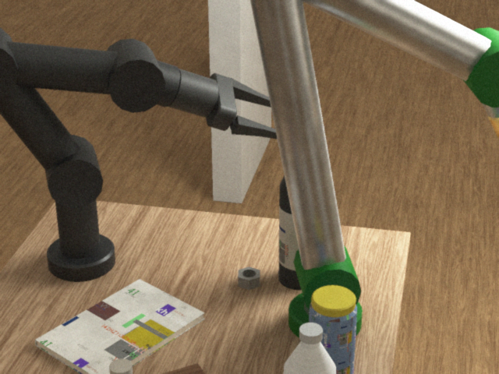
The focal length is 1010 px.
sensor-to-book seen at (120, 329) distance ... 1.64 m
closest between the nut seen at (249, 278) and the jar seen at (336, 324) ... the jar
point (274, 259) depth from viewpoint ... 1.85 m
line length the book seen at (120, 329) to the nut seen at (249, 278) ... 0.25 m
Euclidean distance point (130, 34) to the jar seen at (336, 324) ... 3.71 m
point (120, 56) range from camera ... 1.64 m
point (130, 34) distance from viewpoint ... 4.98 m
